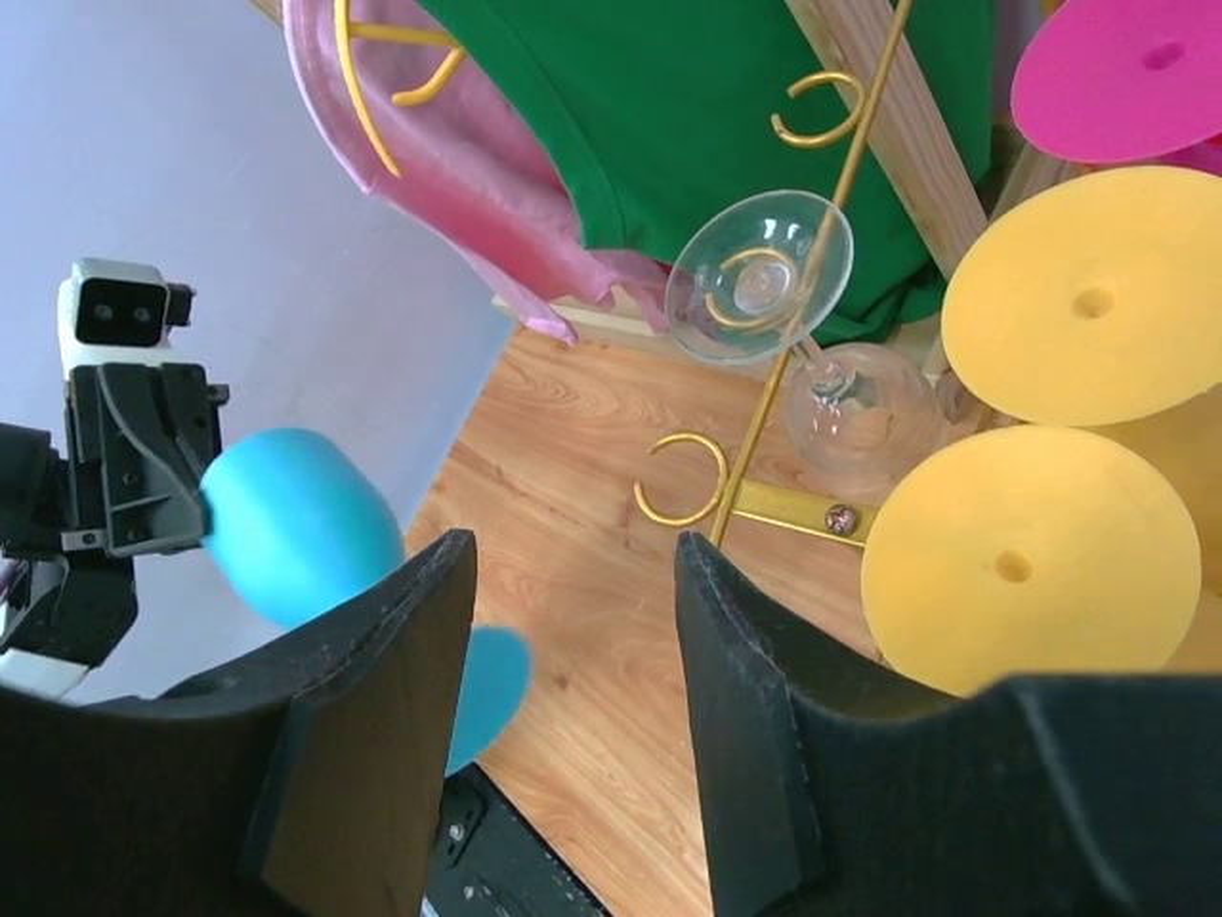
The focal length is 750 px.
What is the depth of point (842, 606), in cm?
55.2
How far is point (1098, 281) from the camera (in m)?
0.19
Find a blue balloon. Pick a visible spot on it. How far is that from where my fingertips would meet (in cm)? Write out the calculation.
Where the fingertips would meet: pixel (573, 551), depth: about 14.9 cm
Blue balloon: pixel (308, 535), depth: about 32.8 cm
Ahead = object depth - fingertip depth = 32.8 - 14.9 = 17.9 cm
Right of the fingertips: about -12.5 cm
Down from the fingertips: about 1.7 cm
Total distance = sqrt(ahead^2 + right^2 + down^2) = sqrt(17.9^2 + (-12.5)^2 + 1.7^2) = 21.9 cm
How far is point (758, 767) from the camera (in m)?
0.07
